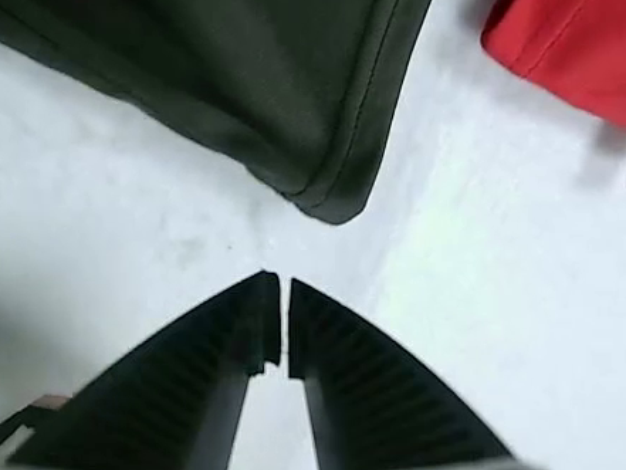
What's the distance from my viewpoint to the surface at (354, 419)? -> ~3.8 in.
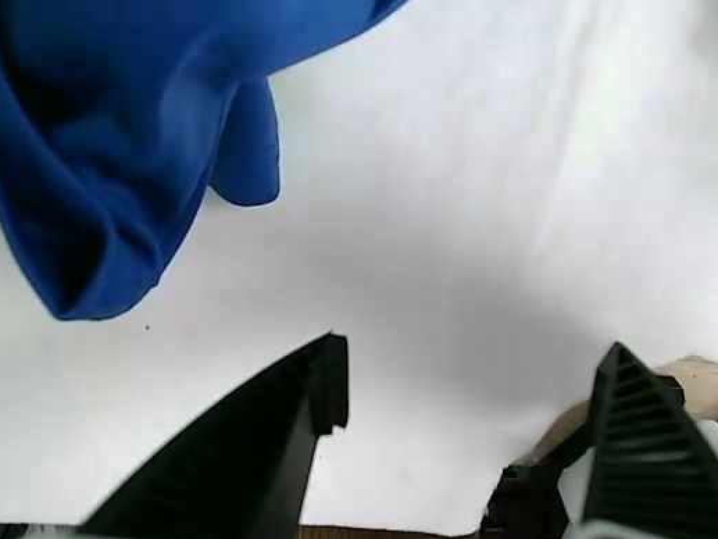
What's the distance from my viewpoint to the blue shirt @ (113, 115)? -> ~4.4 in.
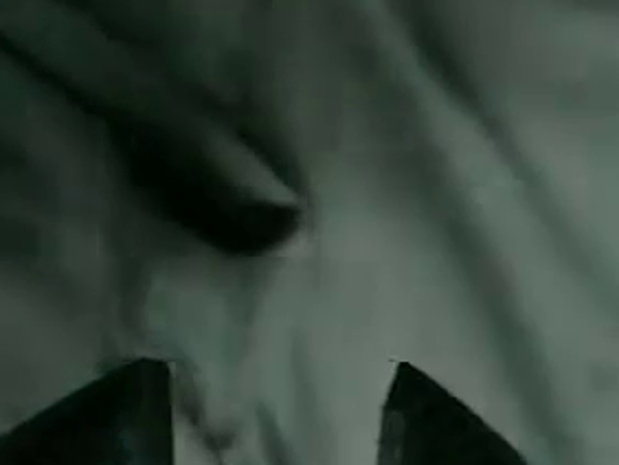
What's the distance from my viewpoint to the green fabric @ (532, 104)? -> ~6.3 in.
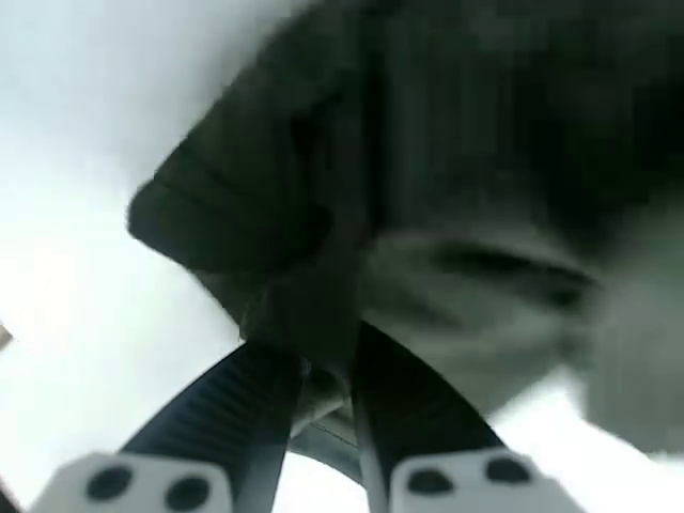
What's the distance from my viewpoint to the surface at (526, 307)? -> ~5.6 in.
